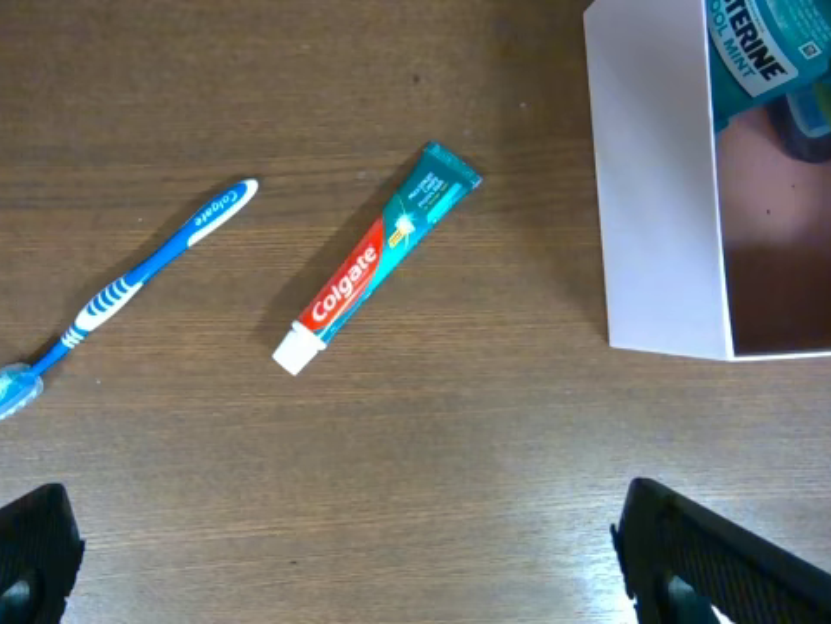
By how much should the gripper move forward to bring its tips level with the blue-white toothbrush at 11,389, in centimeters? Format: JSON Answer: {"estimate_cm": 16.4}
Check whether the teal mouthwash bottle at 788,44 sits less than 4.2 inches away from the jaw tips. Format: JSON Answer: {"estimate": false}
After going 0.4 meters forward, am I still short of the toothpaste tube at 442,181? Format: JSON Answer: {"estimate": false}
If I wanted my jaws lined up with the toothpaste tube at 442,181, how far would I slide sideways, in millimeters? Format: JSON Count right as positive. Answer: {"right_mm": 48}
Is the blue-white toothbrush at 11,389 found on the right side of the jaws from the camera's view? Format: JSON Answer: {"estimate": false}
